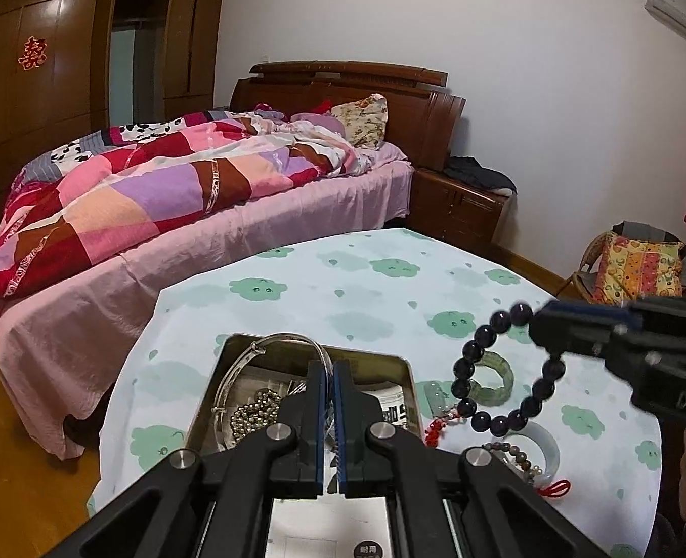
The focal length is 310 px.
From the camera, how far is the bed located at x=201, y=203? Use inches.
Approx. 31.6 in.
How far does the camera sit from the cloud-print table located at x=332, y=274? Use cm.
Approx. 39.6 cm.
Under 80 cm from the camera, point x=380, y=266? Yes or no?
Yes.
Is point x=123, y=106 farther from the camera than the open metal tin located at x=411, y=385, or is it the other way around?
Point x=123, y=106.
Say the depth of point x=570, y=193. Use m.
Approx. 1.428 m.
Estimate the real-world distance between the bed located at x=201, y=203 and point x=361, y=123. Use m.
Approx. 1.187 m.
